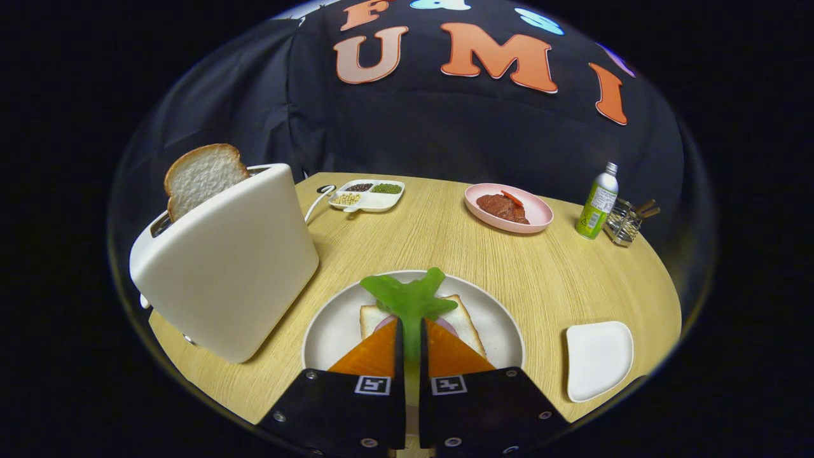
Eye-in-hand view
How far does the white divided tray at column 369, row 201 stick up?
~2.5 cm.
